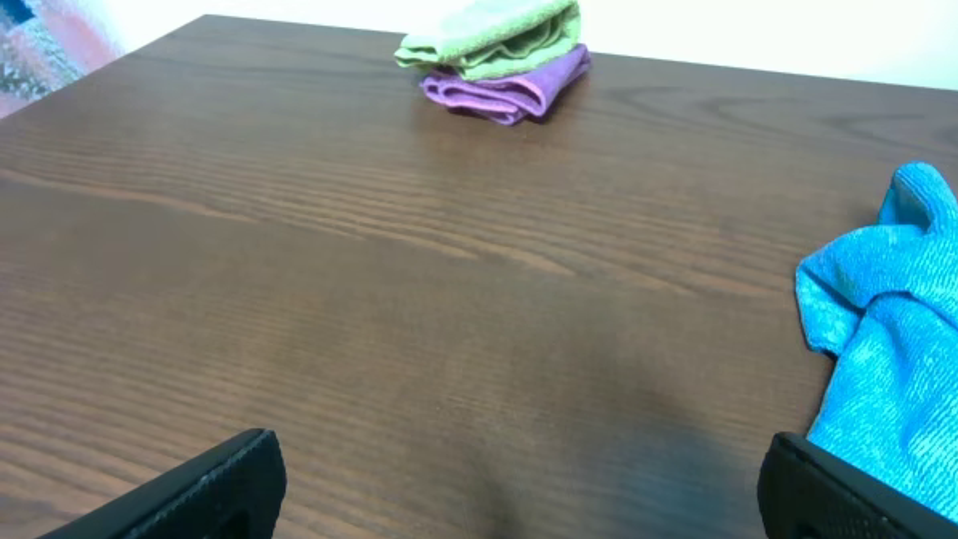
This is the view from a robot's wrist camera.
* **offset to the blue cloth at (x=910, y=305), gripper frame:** 19.6 centimetres right, 5.5 centimetres down and 15.3 centimetres forward
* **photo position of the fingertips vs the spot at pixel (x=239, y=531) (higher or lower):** higher
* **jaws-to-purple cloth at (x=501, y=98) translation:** 1.4 centimetres left, 1.2 centimetres up and 38.9 centimetres forward
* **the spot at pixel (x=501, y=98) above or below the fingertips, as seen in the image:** above
